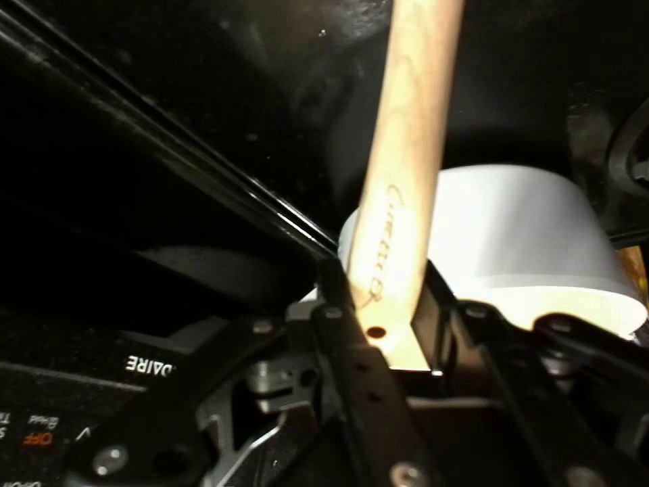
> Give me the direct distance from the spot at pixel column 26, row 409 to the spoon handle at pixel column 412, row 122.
21.1 centimetres
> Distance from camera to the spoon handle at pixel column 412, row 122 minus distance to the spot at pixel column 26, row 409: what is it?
-7.5 centimetres
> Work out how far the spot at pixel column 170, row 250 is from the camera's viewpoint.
34.3 centimetres
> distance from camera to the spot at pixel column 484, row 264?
33.6 centimetres
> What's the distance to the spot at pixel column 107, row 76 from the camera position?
29.5 centimetres
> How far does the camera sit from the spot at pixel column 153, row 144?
33.2 centimetres
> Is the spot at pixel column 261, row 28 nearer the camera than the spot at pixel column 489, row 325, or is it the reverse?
The spot at pixel column 489, row 325
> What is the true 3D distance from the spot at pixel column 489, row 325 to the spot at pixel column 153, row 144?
27.5 centimetres
